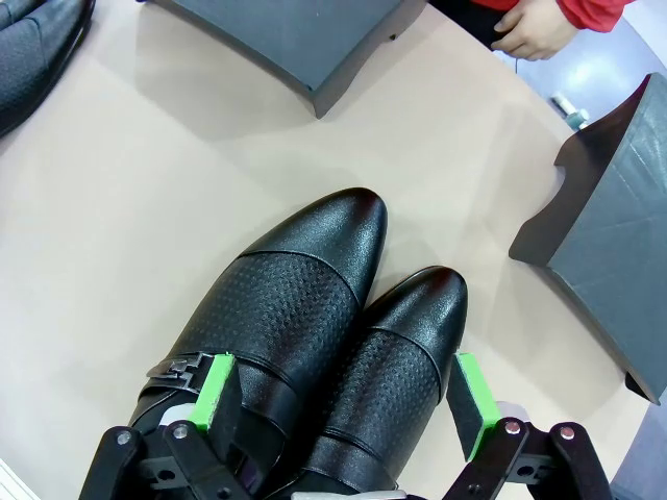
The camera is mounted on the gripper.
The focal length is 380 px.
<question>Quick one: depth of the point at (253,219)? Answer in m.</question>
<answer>Close to 0.260 m.</answer>
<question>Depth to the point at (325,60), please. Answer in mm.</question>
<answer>Around 216 mm.</answer>
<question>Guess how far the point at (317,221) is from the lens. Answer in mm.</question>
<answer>Its depth is about 229 mm.</answer>
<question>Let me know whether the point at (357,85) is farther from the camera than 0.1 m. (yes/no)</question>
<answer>yes</answer>
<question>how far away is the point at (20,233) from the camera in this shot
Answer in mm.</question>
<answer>226 mm from the camera.</answer>
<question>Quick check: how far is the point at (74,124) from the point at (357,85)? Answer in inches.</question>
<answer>Around 9.4 in, point to point.</answer>
